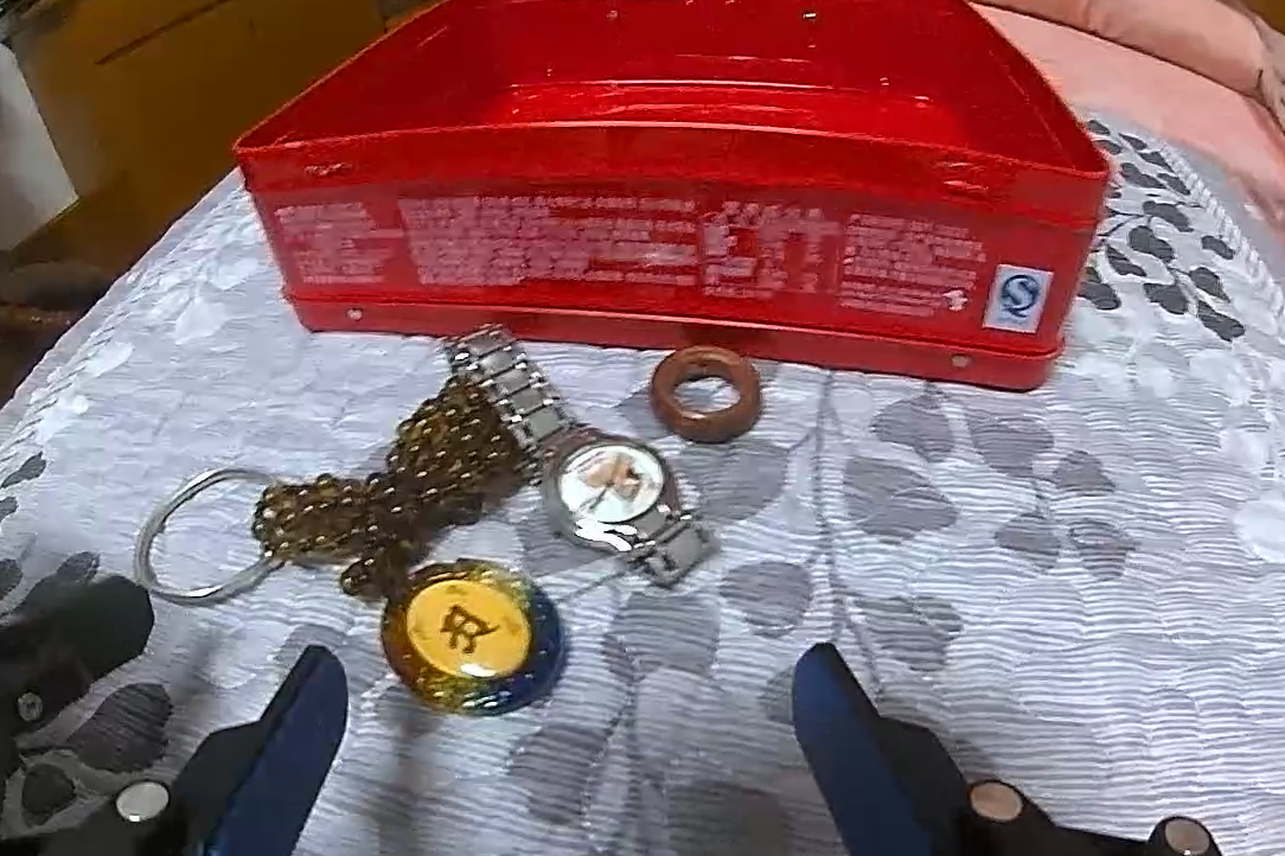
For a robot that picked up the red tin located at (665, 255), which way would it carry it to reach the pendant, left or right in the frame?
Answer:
left
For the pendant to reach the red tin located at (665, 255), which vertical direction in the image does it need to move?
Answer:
up
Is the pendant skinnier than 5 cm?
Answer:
yes
